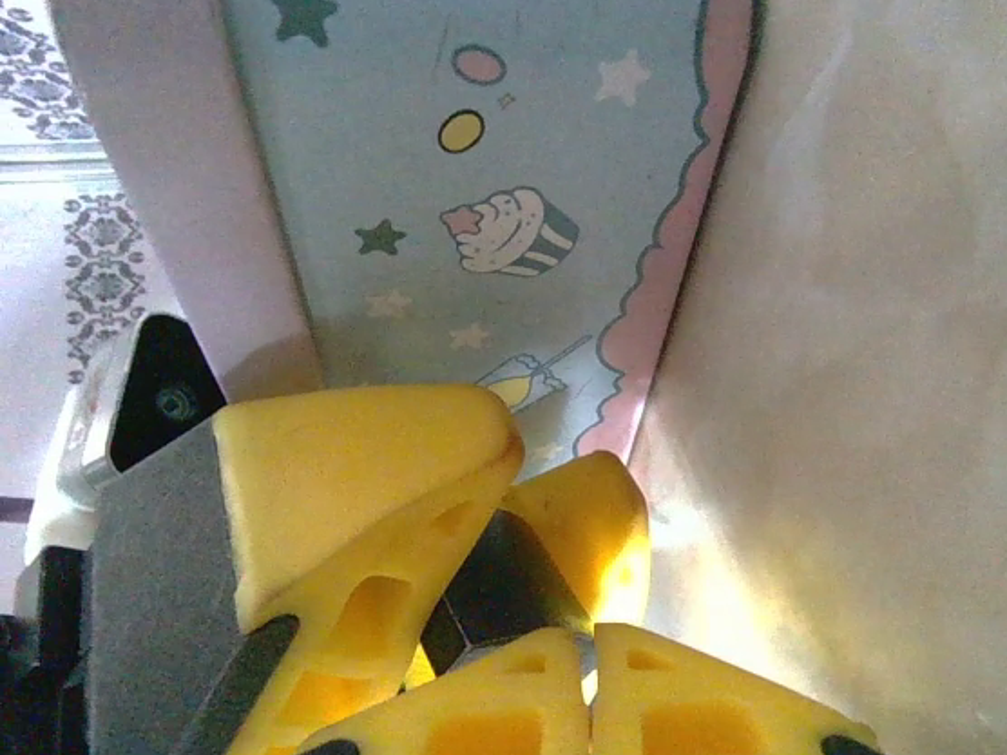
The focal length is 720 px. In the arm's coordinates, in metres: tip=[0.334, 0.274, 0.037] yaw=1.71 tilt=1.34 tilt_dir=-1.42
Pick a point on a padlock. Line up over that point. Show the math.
Padlock: at (486, 587)
Going straight down, the gripper lands at: (584, 660)
Offset right in the image ≈ -0.014 m
Offset up in the image ≈ 0.003 m
Image right, in the arm's axes = (cos(yaw), sin(yaw)) = (cos(1.71), sin(1.71)) = (-0.139, 0.990)
Image up, in the arm's axes = (-sin(yaw), cos(yaw)) = (-0.990, -0.139)
Move = offset right × image right + offset up × image up = -0.014 × (-0.139, 0.990) + 0.003 × (-0.990, -0.139) = (-0.001, -0.014) m
New position = tip + move = (0.334, 0.274) + (-0.001, -0.014) = (0.333, 0.260) m
Length of the move = √((-0.001)² + (-0.014)²) = 0.014 m
Lined up to begin with (within 0.02 m)? 0.014 < 0.02, so yes
